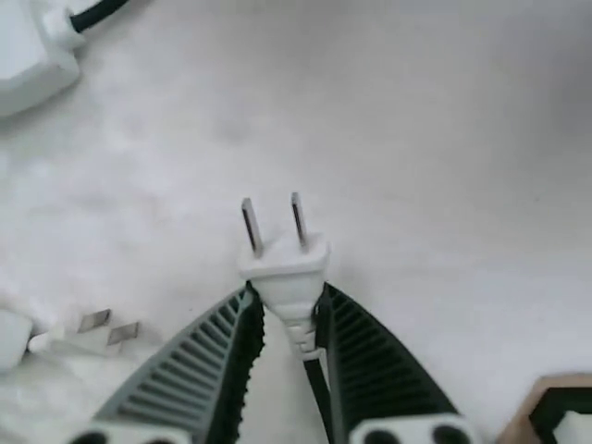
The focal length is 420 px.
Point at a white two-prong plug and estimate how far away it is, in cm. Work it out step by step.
Pixel: (284, 267)
Endpoints: (240, 272), (324, 278)
Span in pixels = sqrt((324 - 240)^2 + (278 - 272)^2) = 84 px
True span: about 2.4 cm
Depth = focal length * true span / span in pixels = 420 * 2.4 / 84 = 12.0 cm
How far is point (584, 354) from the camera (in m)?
0.13
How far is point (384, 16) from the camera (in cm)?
11.5
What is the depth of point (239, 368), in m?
0.10
